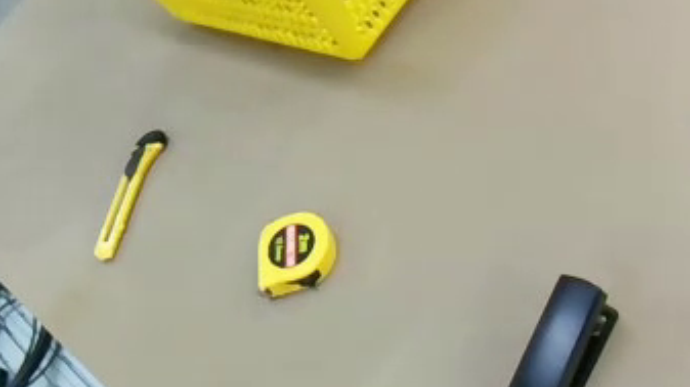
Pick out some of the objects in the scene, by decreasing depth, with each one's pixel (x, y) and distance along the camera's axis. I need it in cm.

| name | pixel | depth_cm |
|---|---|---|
| yellow utility knife | [152, 144] | 70.8 |
| yellow tape measure | [295, 250] | 54.6 |

